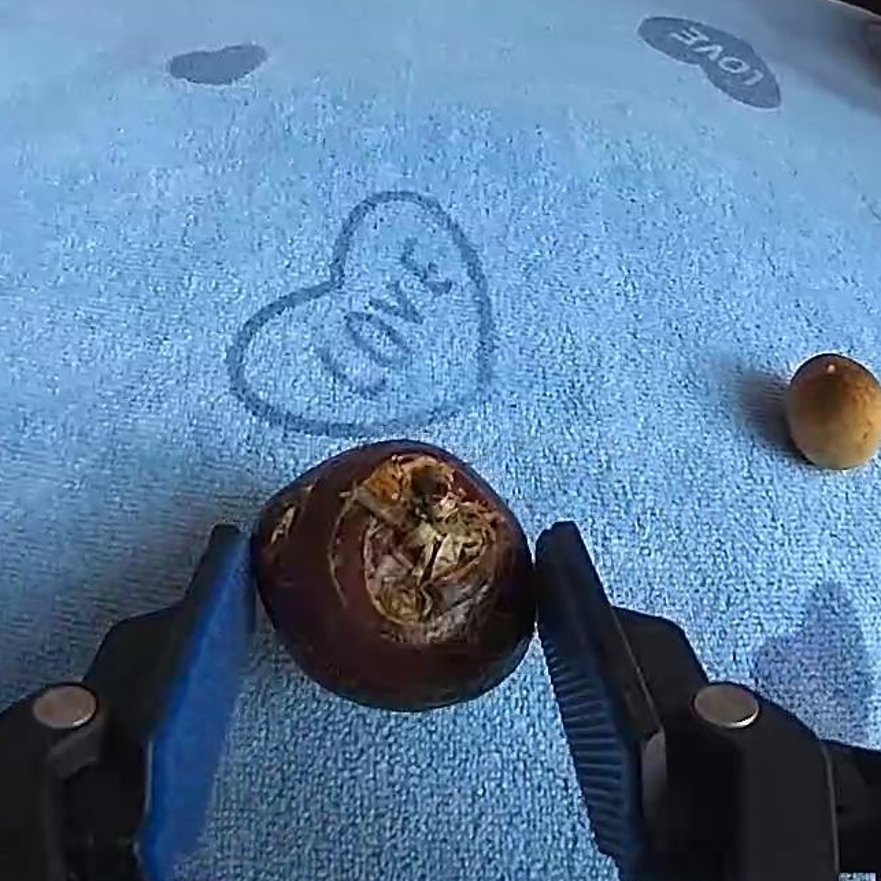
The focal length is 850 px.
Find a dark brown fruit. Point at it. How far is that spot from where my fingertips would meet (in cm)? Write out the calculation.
Where the fingertips would meet: pixel (393, 549), depth ≈ 13.1 cm
Dark brown fruit: pixel (395, 574), depth ≈ 10.8 cm
Ahead = object depth - fingertip depth = 10.8 - 13.1 = -2.3 cm
Right of the fingertips ≈ 0.0 cm
Down from the fingertips ≈ -0.2 cm
Distance = sqrt(ahead^2 + right^2 + down^2) = sqrt((-2.3)^2 + 0.0^2 + (-0.2)^2) = 2.3 cm
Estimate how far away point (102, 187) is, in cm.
21.6
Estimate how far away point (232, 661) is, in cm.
10.2
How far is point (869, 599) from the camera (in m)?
0.157
